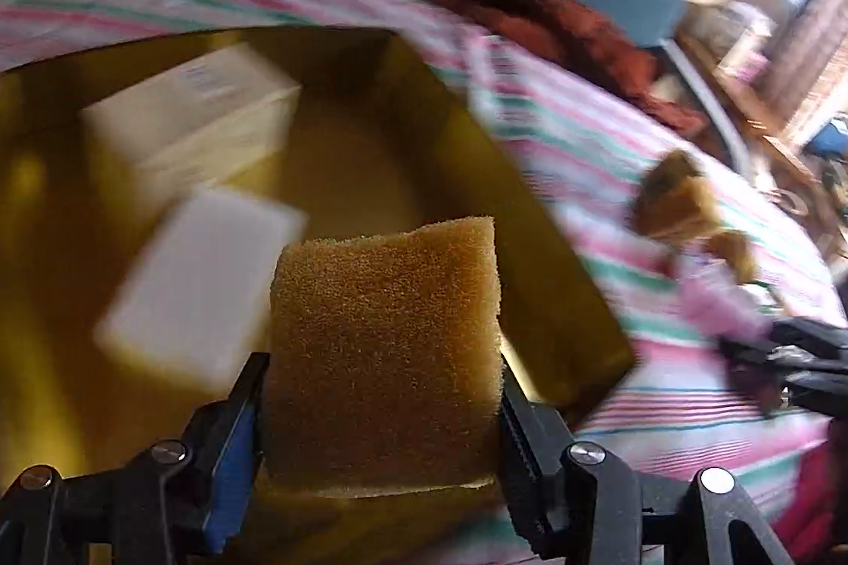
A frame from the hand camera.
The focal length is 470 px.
* **estimated depth of the yellow sponge at pixel (383, 374):** 0.101 m.
* **the yellow sponge at pixel (383, 374) breadth:** 0.053 m.
* **the gold metal tray camera depth:** 0.310 m.
* **true distance the gold metal tray at pixel (383, 152) to the yellow sponge at pixel (383, 374):** 0.226 m.
